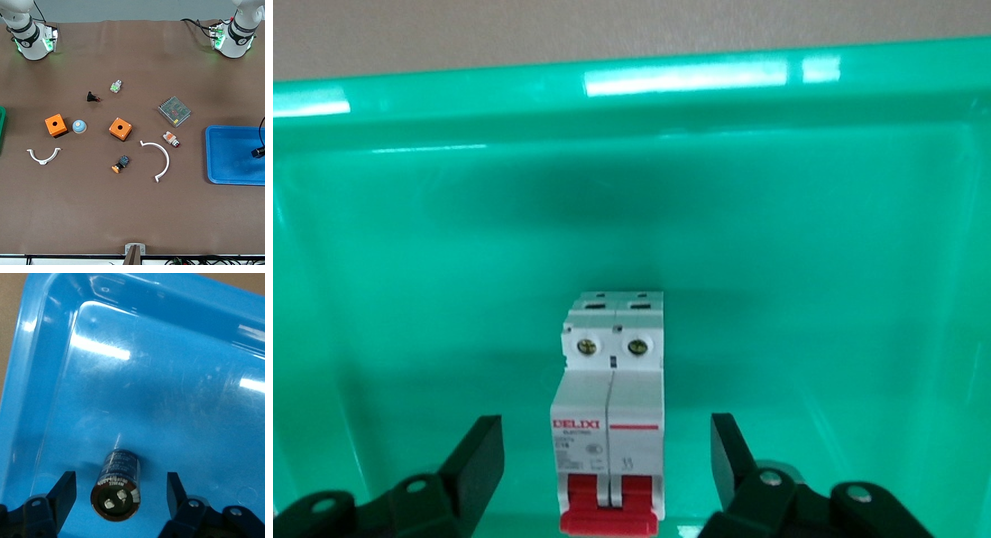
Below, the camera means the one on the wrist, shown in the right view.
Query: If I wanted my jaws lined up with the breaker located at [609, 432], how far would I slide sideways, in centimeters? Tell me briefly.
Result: About 0.3 cm to the right, I think.
